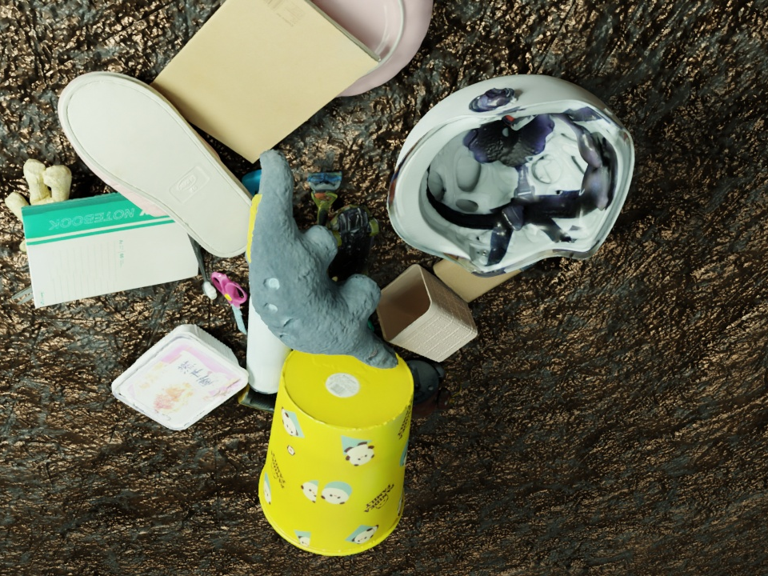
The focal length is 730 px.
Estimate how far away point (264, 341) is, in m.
0.986
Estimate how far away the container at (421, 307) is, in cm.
103.2
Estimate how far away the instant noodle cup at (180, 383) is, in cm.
107.7
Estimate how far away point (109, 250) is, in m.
0.883
